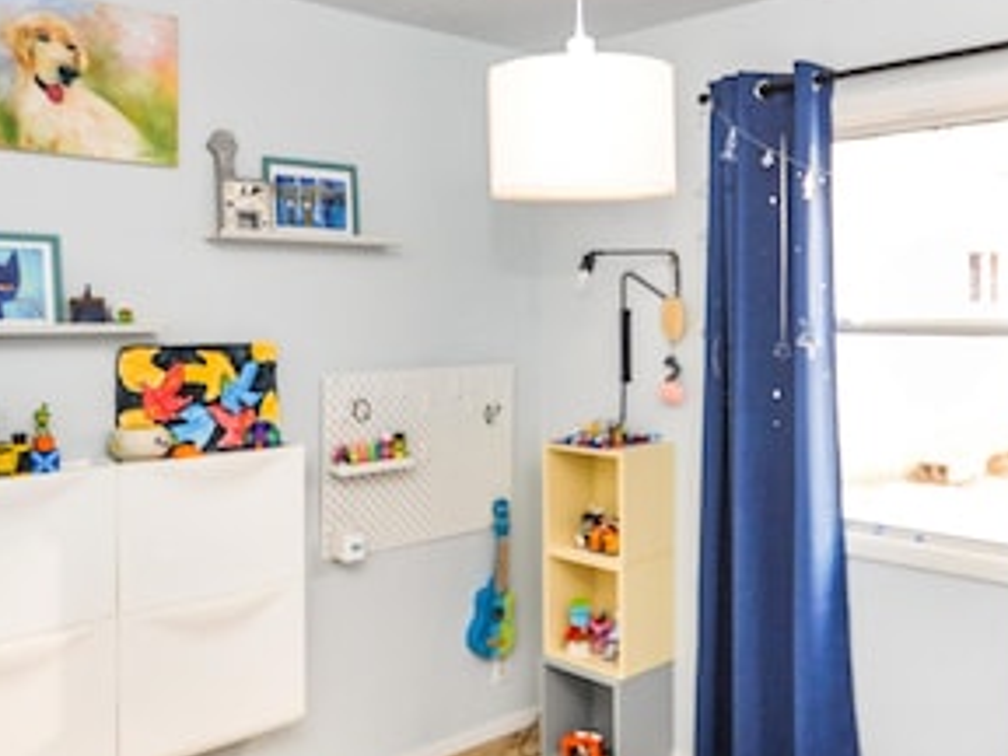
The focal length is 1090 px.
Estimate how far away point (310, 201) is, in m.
3.19
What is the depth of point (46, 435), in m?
2.60
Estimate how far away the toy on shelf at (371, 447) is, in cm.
336.1
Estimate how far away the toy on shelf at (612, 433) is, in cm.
352.1
